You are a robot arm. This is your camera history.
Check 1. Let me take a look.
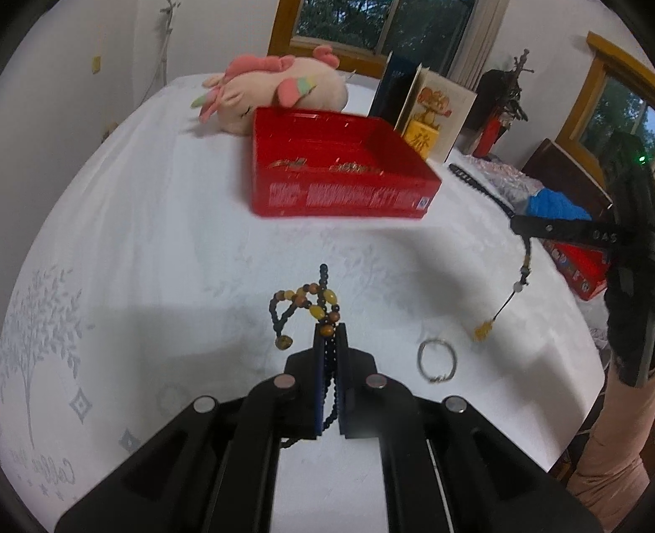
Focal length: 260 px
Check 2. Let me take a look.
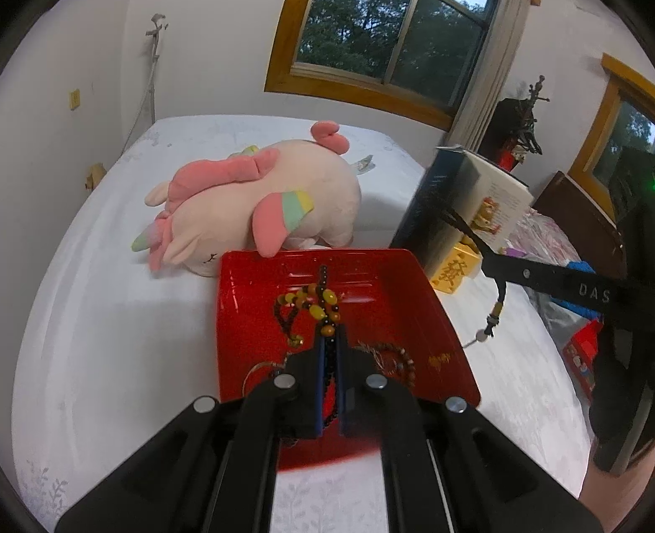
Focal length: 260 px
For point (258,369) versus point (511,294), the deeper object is point (511,294).
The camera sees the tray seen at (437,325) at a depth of 0.288 meters.
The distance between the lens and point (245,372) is 0.252 meters.
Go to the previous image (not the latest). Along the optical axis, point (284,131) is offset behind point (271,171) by 0.176 meters.
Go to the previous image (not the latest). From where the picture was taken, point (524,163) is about 2.006 meters away.
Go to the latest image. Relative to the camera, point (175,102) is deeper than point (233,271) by 0.831 meters.
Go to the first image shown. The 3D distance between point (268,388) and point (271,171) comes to 0.228 meters.
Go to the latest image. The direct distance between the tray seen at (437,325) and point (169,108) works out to 1.751 meters.
